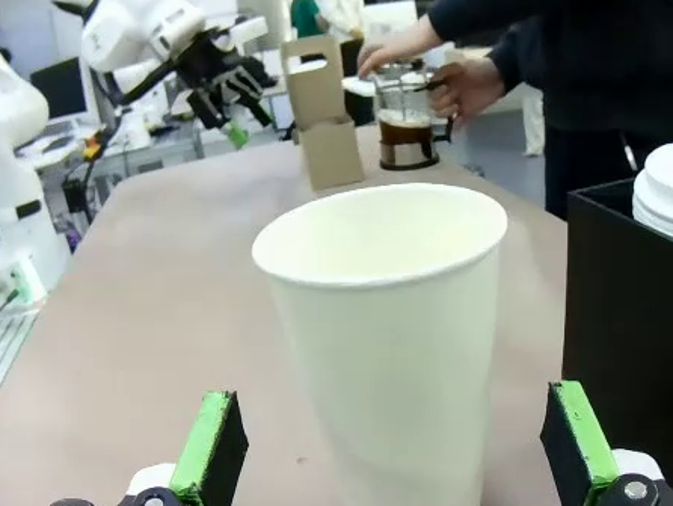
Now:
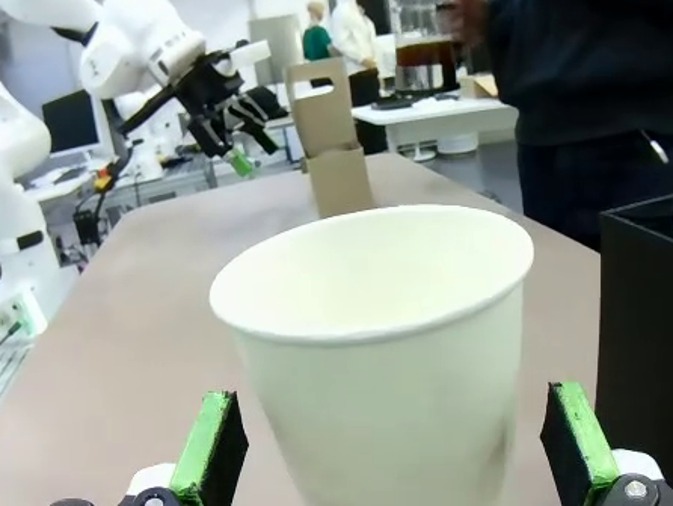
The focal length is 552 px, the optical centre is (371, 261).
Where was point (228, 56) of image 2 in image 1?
[227, 32]
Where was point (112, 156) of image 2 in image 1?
[99, 124]
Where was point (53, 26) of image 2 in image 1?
[54, 0]
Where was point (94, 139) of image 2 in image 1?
[82, 108]
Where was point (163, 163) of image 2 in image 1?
[151, 132]
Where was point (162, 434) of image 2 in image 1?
[172, 388]
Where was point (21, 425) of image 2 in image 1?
[35, 384]
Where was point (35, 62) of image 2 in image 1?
[21, 30]
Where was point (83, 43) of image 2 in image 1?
[84, 17]
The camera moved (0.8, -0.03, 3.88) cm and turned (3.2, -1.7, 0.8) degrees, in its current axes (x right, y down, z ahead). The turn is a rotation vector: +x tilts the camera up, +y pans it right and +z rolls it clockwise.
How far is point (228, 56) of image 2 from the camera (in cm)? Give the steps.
In image 1: (227, 32)
Lens distortion: too large to triangulate
Depth by eye ≈ 69.4 cm
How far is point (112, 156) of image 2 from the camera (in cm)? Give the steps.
In image 1: (99, 124)
Lens distortion: too large to triangulate
Depth by eye ≈ 299.1 cm
